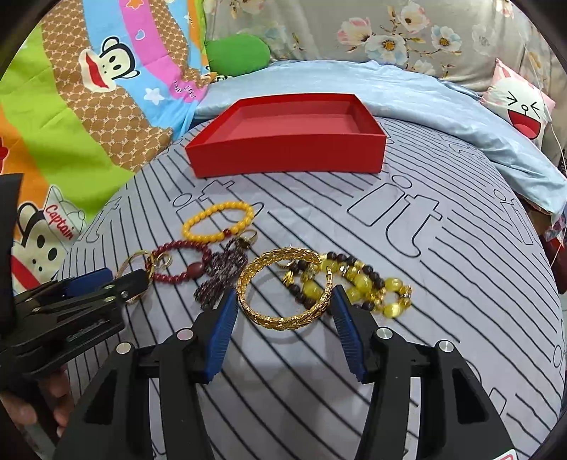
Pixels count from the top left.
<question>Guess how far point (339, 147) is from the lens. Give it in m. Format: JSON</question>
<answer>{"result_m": 0.221}</answer>
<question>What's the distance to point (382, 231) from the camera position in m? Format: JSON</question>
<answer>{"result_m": 0.184}</answer>
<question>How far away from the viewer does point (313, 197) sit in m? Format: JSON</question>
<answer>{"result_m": 0.222}</answer>
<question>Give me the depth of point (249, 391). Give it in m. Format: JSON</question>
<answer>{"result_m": 0.112}</answer>
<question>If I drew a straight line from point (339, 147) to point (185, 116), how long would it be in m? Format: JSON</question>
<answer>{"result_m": 0.434}</answer>
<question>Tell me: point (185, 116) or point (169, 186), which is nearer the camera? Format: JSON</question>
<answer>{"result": "point (169, 186)"}</answer>
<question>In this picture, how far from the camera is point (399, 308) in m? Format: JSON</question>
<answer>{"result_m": 0.132}</answer>
